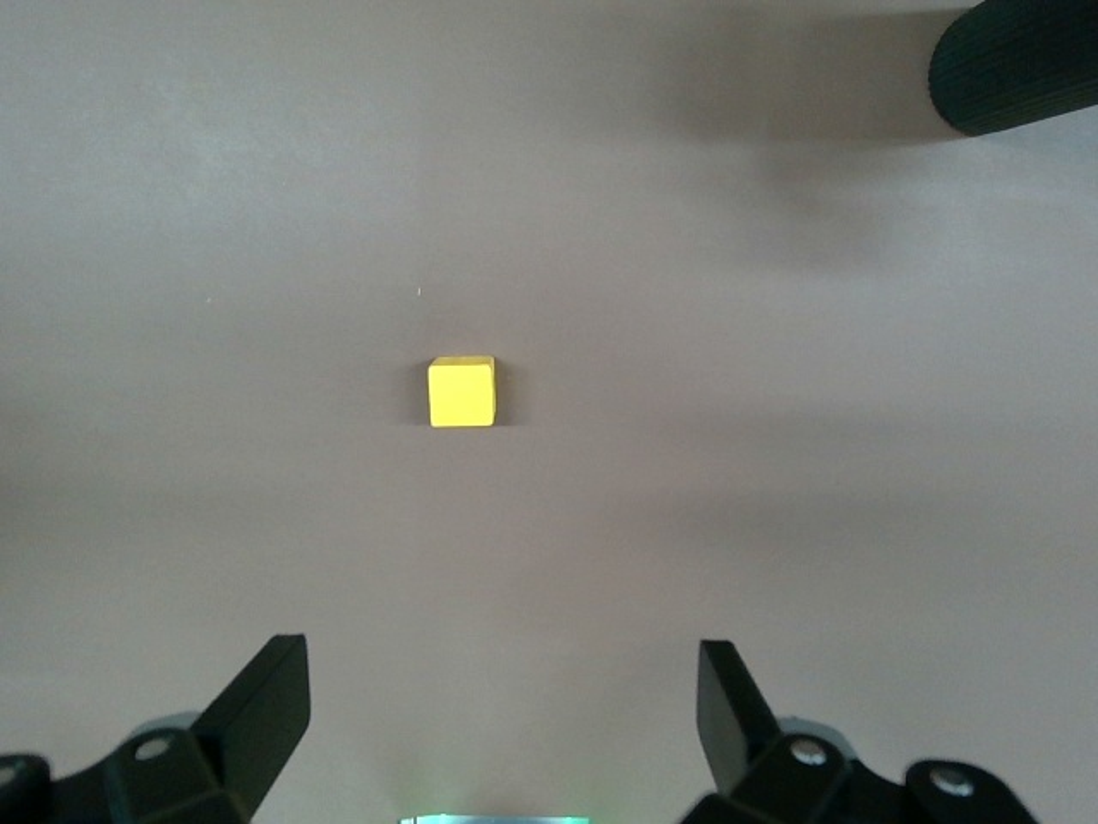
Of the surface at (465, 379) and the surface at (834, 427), the surface at (465, 379) is higher.
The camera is 22.0 inches above the tabletop.
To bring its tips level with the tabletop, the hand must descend 16.2 inches.
